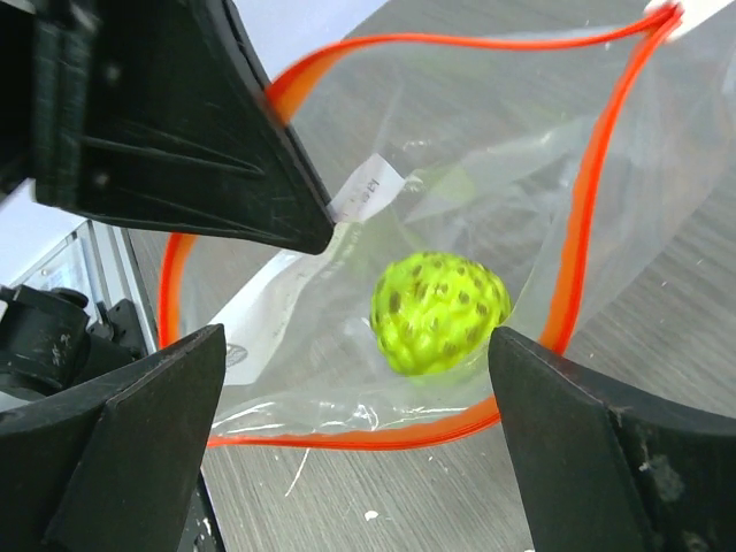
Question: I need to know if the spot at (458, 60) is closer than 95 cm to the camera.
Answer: yes

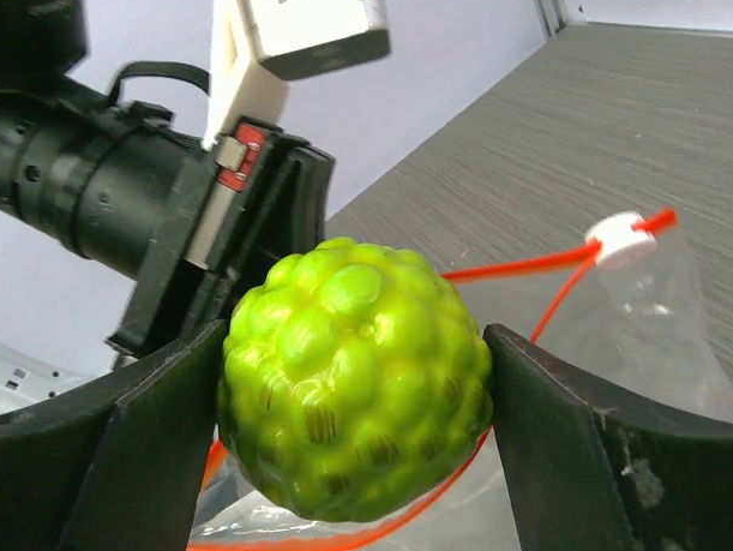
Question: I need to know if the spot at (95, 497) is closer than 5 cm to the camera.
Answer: no

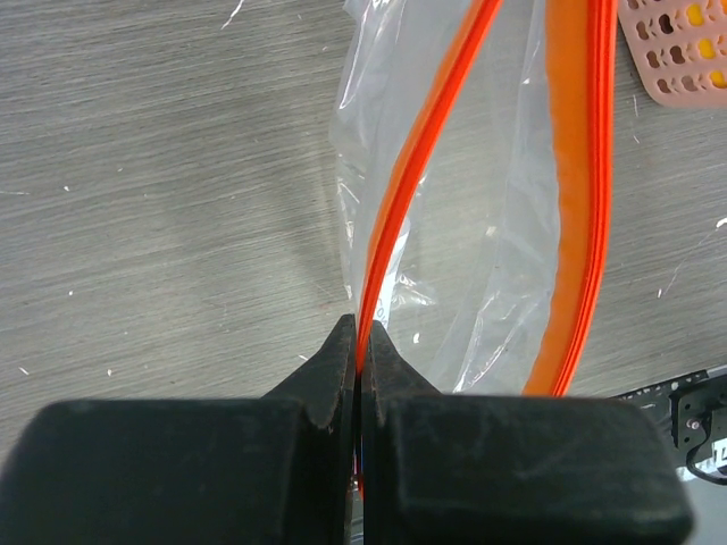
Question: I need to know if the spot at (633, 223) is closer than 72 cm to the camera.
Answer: yes

